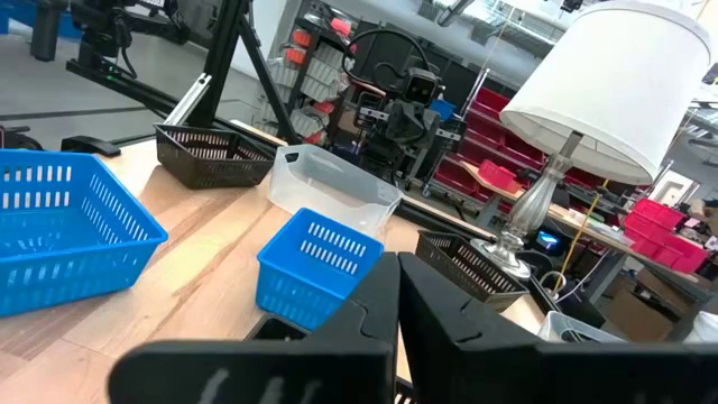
lateral gap to the blue basket at (81, 235):
left: 26.5 centimetres
gripper advance to level with the blue basket at (81, 235):
20.0 centimetres
